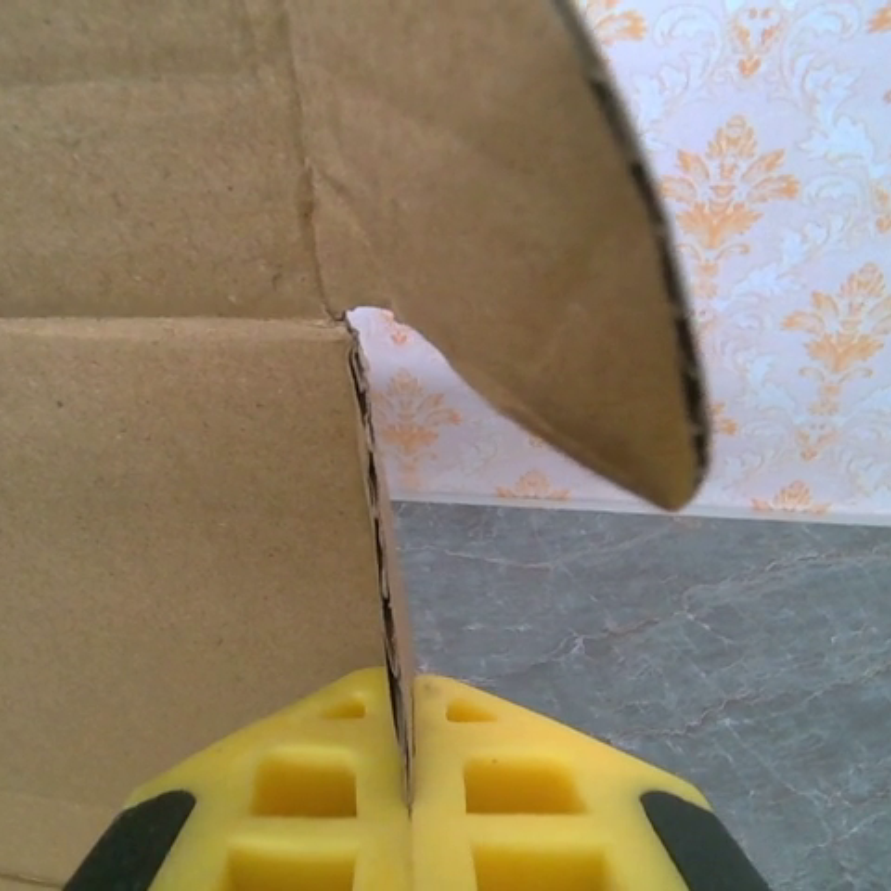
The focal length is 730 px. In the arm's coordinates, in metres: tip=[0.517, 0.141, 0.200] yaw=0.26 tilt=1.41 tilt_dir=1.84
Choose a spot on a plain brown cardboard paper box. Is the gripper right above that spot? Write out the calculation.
Plain brown cardboard paper box: pixel (108, 218)
Spot straight below the gripper: below the image
Offset right in the image ≈ -0.030 m
Offset up in the image ≈ 0.021 m
Image right, in the arm's axes = (cos(yaw), sin(yaw)) = (cos(0.26), sin(0.26)) = (0.966, 0.257)
Image up, in the arm's axes = (-sin(yaw), cos(yaw)) = (-0.257, 0.966)
Move = offset right * image right + offset up * image up = -0.030 * (0.966, 0.257) + 0.021 * (-0.257, 0.966) = (-0.034, 0.013) m
Goal = tip + move = (0.517, 0.141) + (-0.034, 0.013) = (0.483, 0.154) m
Distance to move = sqrt((-0.034)^2 + 0.013^2) = 0.036 m
Lined up (within 0.02 m)? 0.036 >= 0.02, so no
